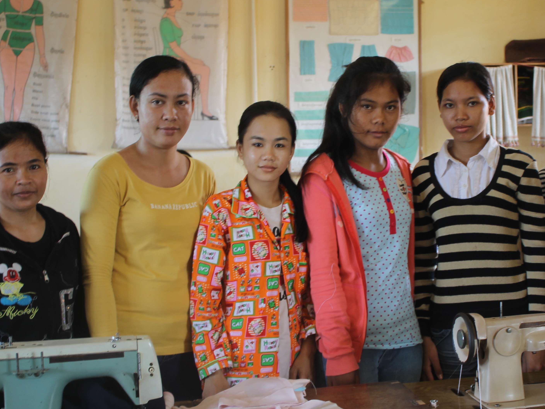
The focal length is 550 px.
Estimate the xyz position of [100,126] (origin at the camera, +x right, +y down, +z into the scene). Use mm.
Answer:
(-1225, -556, 3968)

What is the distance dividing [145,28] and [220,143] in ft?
3.15

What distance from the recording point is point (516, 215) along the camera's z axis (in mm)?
1771

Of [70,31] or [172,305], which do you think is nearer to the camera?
[172,305]

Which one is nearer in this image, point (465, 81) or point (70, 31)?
point (465, 81)

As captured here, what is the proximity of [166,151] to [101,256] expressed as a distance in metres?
0.41

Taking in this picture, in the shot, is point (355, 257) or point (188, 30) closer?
point (355, 257)

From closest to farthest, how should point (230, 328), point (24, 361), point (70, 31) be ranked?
point (24, 361) → point (230, 328) → point (70, 31)

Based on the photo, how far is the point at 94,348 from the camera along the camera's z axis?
1.27m

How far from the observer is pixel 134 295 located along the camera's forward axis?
1.71m

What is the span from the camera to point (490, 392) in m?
1.42

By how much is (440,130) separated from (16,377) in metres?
3.65

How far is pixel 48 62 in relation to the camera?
3847mm

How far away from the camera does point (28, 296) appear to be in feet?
5.08

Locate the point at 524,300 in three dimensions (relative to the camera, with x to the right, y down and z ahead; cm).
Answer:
(82, 31, 174)

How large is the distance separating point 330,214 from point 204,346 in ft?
1.78

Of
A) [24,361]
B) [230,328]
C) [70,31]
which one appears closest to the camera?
[24,361]

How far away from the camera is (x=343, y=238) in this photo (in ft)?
5.46

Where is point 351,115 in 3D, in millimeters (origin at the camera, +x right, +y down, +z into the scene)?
(257, -289, 1759)

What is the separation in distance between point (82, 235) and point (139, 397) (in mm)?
612

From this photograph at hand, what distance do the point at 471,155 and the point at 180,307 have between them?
109 cm

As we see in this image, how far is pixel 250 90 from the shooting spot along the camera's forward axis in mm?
4073

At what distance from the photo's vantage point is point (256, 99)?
4.08m
